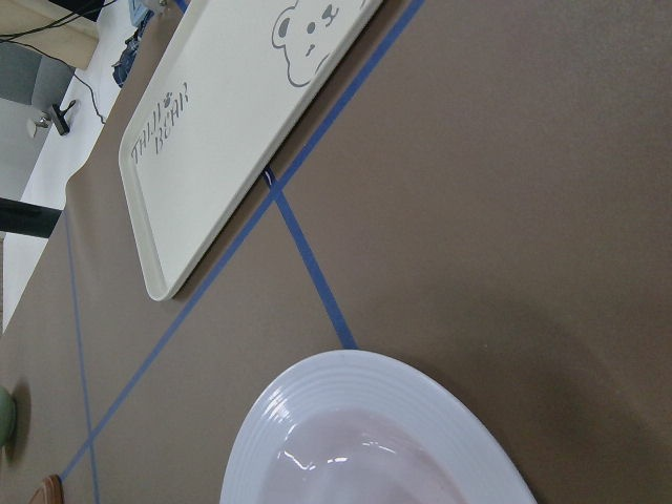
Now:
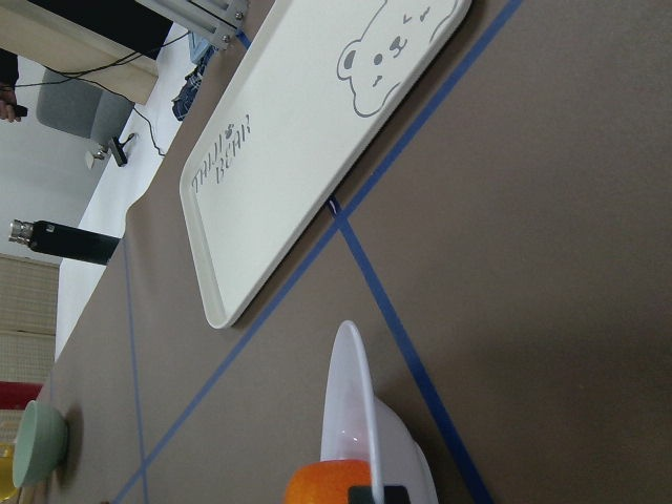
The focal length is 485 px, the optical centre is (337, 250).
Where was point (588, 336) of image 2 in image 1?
[493, 299]
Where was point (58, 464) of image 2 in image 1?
[6, 441]
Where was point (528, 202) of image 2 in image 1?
[445, 173]
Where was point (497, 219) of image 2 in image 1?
[417, 190]
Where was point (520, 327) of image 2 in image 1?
[435, 292]
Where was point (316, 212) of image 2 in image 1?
[252, 183]
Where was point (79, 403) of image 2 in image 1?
[25, 379]
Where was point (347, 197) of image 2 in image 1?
[281, 168]
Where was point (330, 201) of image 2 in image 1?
[265, 171]
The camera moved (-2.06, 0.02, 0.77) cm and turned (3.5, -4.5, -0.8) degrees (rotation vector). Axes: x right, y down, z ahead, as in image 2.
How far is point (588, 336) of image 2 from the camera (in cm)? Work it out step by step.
Same point in image 1: (493, 299)
Lens distortion: small
Without the rotation = (493, 299) rotated by (-3.5, 4.5, 0.8) degrees = (537, 334)
Parallax in x = 537 - 588 = -51 px
Pixels from centre = 537 - 337 = 200 px
Depth = (focal length · move right - pixels from centre · move ahead) / parallax = (485 · (-2.06) - 200 · 0.77) / (-51) = (-999.1 - 154) / (-51) = -1153.1 / (-51) = 22.6 cm
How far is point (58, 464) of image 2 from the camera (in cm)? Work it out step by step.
Same point in image 1: (6, 441)
Lens distortion: small
Without the rotation = (6, 441) rotated by (-3.5, 4.5, 0.8) degrees = (49, 461)
Parallax in x = 49 - 58 = -9 px, too small to triangulate
Estimated depth ≈ 80.3 cm
